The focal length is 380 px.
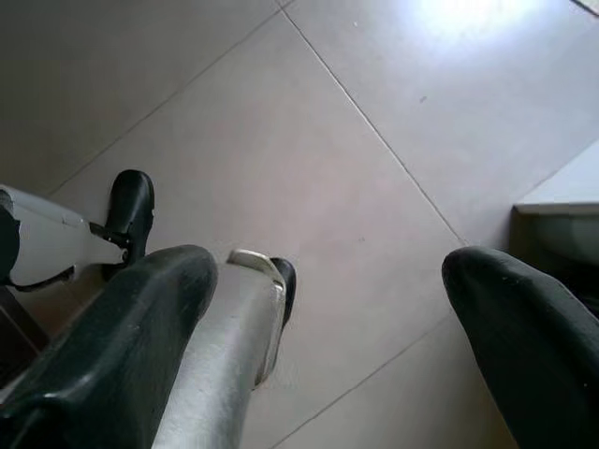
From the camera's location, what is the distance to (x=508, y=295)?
2.91 inches

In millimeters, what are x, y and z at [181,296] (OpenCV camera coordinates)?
(-26, 17, 83)

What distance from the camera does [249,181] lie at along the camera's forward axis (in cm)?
64.2

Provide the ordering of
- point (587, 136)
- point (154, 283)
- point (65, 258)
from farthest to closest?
point (587, 136)
point (65, 258)
point (154, 283)

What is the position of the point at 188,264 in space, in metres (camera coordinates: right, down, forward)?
(-0.026, 0.010, 0.088)

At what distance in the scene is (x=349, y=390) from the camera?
63.6 centimetres

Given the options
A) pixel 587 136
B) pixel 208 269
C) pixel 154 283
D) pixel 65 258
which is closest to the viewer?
pixel 154 283

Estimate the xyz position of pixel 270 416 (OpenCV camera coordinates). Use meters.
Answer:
(-0.047, 0.337, 0.641)

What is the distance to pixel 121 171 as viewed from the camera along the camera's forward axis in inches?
25.83

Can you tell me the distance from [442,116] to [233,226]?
15.59 inches

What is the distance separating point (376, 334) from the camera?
631 mm

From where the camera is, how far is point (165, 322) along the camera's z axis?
0.240 ft

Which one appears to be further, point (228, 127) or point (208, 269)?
point (228, 127)

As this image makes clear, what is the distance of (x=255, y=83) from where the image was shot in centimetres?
64.1

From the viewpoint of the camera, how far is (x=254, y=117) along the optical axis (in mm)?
641

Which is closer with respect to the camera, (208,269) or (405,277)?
(208,269)

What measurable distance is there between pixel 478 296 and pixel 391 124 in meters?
0.582

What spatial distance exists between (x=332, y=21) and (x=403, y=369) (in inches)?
23.51

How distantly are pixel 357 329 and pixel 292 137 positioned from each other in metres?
0.342

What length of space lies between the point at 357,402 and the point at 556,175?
494mm

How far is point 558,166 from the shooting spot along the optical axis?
1.988 feet

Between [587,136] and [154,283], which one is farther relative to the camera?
[587,136]

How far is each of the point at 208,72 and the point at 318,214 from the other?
31.0 cm
